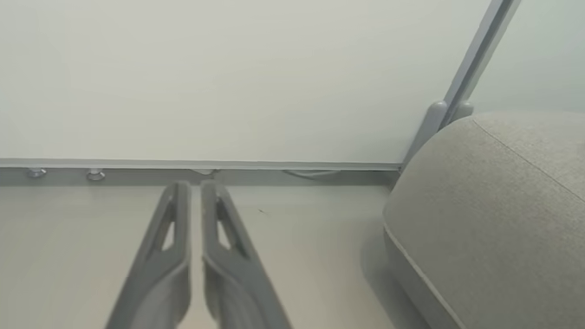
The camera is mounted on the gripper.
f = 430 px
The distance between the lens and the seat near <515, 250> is 53 cm.
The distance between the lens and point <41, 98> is 61 cm.
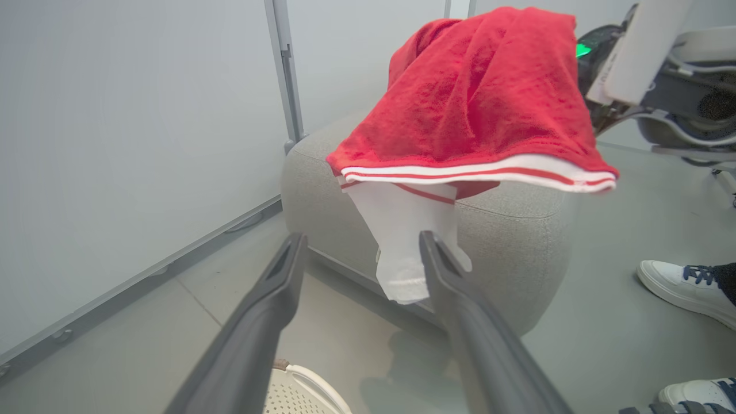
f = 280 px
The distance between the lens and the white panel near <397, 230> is 21 cm.
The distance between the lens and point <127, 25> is 47 cm.
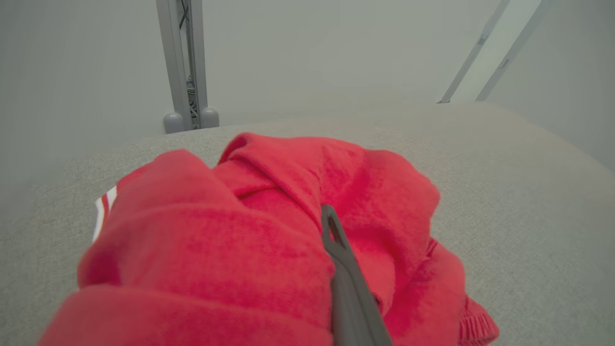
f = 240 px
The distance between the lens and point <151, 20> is 37 cm.
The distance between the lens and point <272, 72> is 56 cm.
